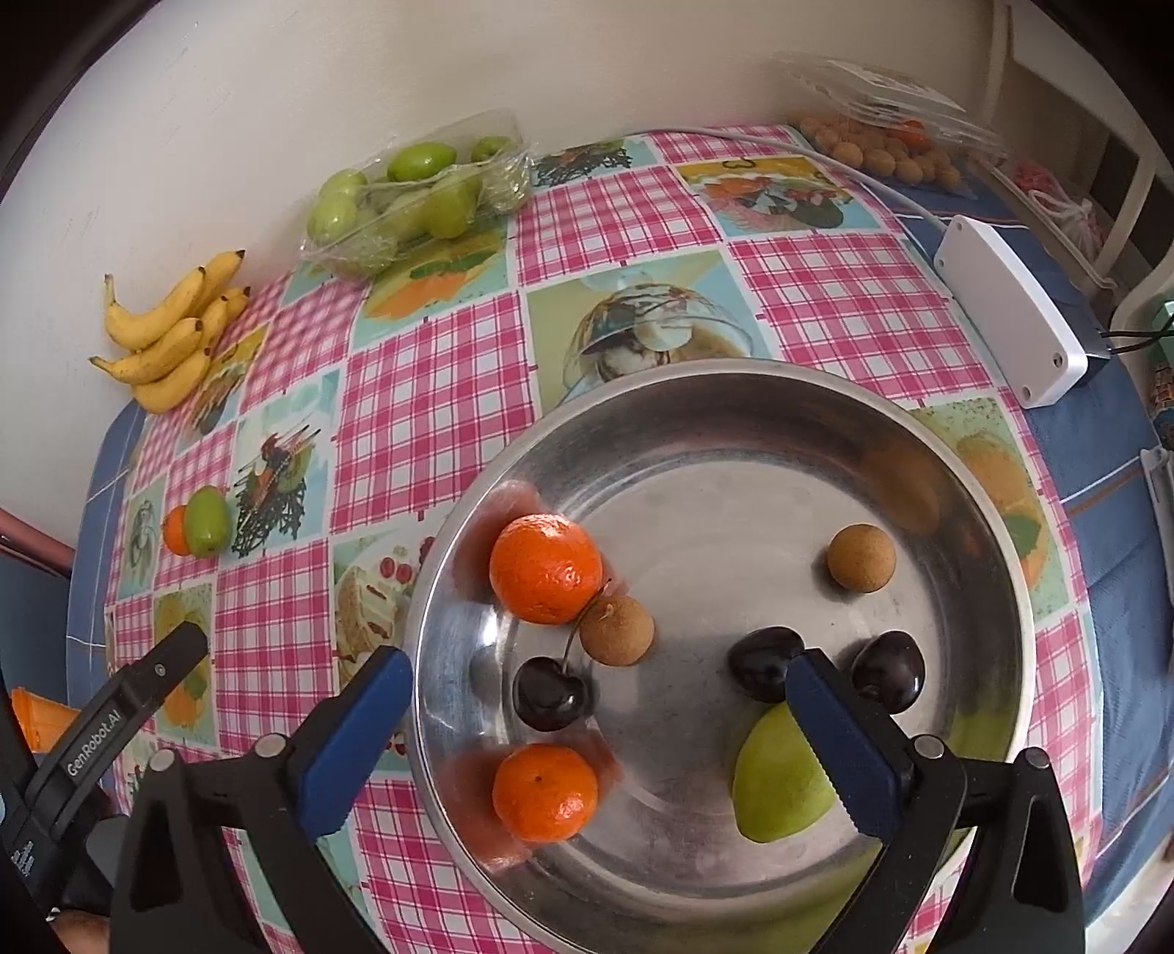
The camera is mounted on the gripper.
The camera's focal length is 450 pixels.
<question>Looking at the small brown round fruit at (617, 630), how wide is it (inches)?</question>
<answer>1.0 in</answer>
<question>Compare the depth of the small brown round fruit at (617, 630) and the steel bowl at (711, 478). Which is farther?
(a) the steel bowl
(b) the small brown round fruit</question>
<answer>(a)</answer>
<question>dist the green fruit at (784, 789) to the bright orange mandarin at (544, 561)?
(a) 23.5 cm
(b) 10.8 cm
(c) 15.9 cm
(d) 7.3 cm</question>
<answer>(b)</answer>
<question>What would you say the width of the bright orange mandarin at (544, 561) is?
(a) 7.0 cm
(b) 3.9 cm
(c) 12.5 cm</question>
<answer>(b)</answer>
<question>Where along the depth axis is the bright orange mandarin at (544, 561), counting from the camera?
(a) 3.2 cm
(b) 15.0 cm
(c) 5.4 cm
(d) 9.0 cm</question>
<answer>(b)</answer>
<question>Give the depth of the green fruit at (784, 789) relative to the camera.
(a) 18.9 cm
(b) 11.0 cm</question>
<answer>(b)</answer>
